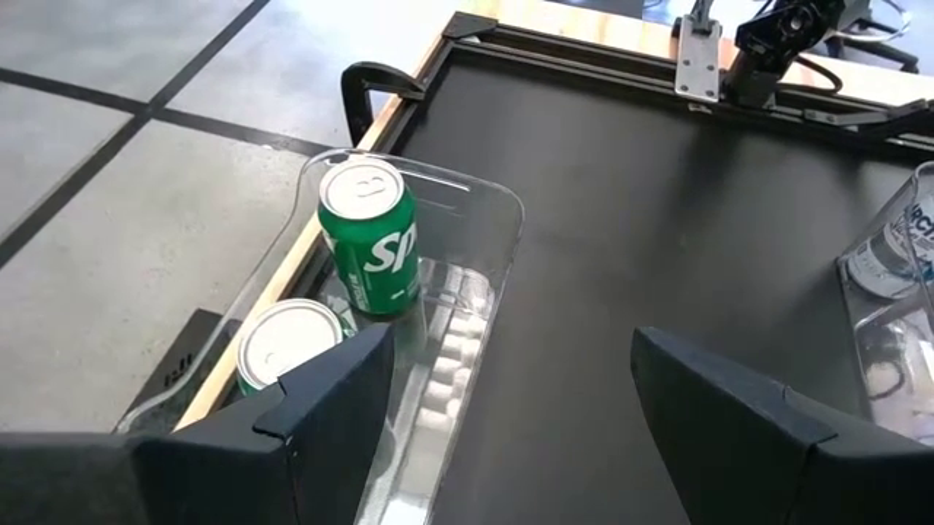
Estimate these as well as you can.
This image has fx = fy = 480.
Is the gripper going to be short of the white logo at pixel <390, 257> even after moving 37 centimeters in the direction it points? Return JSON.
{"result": false}
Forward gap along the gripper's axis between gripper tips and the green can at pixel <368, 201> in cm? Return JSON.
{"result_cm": 20.2}
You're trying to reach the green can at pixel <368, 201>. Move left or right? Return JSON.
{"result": "left"}
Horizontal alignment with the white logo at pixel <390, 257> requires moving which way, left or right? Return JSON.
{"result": "left"}
